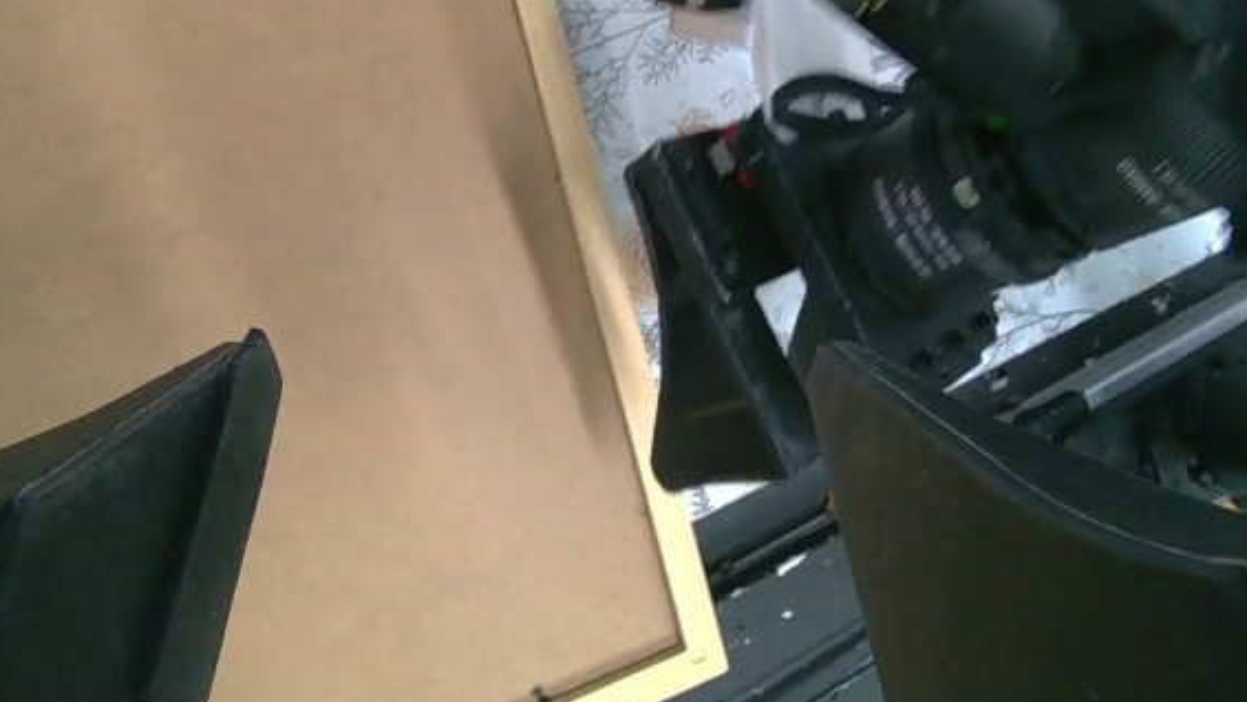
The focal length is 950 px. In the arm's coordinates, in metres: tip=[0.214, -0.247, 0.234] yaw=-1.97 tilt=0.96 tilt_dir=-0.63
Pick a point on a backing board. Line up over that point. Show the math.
Backing board: pixel (93, 78)
Going straight down, the gripper lands at: (367, 310)
Error right in the picture ≈ -0.095 m
Error up in the picture ≈ 0.081 m
Picture right, in the arm's axes = (cos(yaw), sin(yaw)) = (cos(-1.97), sin(-1.97)) = (-0.389, -0.921)
Picture up, in the arm's axes = (-sin(yaw), cos(yaw)) = (0.921, -0.389)
Move = error right * picture right + error up * picture up = -0.095 * (-0.389, -0.921) + 0.081 * (0.921, -0.389) = (0.112, 0.056) m
Goal = tip + move = (0.214, -0.247) + (0.112, 0.056) = (0.326, -0.191) m
Distance to move = sqrt(0.112^2 + 0.056^2) = 0.125 m
Already lined up (within 0.02 m)? 0.125 >= 0.02, so no
